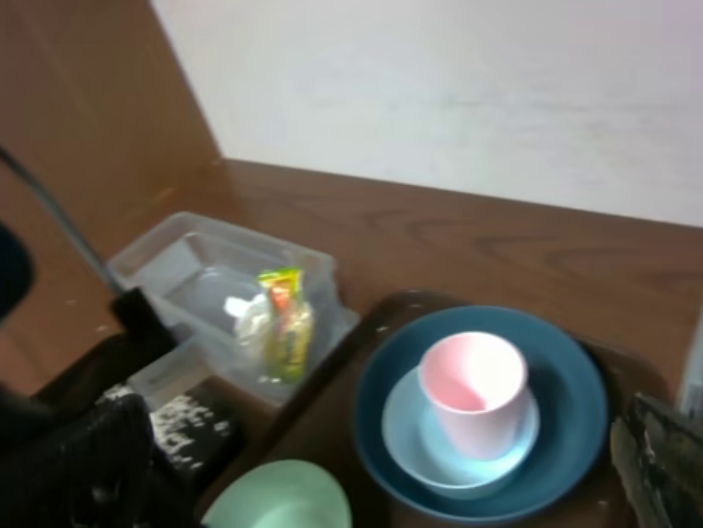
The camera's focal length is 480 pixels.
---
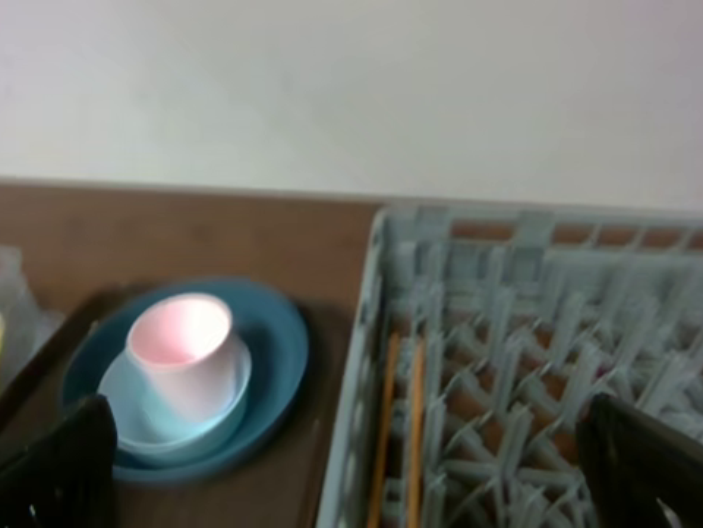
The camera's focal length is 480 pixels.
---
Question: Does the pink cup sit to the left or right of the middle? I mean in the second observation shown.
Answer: left

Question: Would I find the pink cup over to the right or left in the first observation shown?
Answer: right

